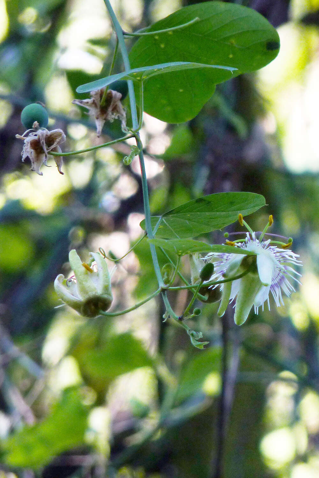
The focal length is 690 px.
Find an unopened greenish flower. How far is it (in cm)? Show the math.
Pixel: (86, 286)
Edge pixels: (74, 249), (92, 317)
Size in pixels = sqrt((92 - 74)^2 + (317 - 249)^2) = 70 px
Actual size ≈ 2.9 cm
Depth = focal length * actual size / size in pixels = 690 * 2.9 / 70 = 28.6 cm
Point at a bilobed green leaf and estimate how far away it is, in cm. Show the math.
Pixel: (157, 71)
Edge pixels: (76, 89), (234, 68)
Size in pixels = sqrt((234 - 76)^2 + (89 - 68)^2) = 159 px
Actual size ≈ 6.6 cm
Depth = focal length * actual size / size in pixels = 690 * 6.6 / 159 = 28.6 cm
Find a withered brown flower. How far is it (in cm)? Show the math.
Pixel: (104, 109)
Edge pixels: (73, 99), (126, 116)
Size in pixels = sqrt((126 - 73)^2 + (116 - 99)^2) = 56 px
Actual size ≈ 2.6 cm
Depth = focal length * actual size / size in pixels = 690 * 2.6 / 56 = 32.0 cm
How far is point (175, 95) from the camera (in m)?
0.357
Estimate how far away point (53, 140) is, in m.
0.291
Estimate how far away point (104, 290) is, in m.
0.281
